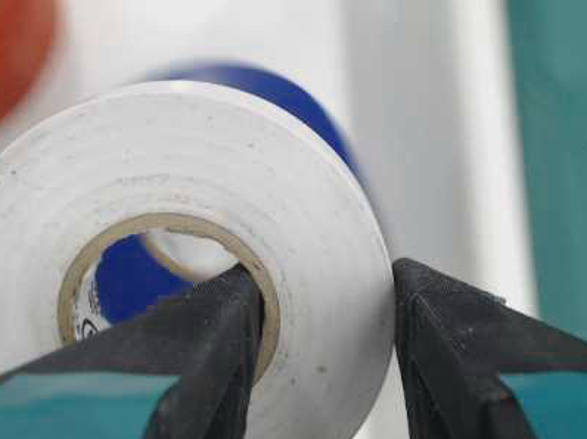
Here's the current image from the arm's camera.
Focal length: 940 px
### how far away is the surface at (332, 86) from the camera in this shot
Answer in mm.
~257 mm.

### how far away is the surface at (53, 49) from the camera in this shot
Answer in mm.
~269 mm.

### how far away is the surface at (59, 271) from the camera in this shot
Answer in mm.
~138 mm.

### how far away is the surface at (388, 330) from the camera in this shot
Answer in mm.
~147 mm.

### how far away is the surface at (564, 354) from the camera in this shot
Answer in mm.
~112 mm.

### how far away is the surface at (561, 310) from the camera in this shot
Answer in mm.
~235 mm.

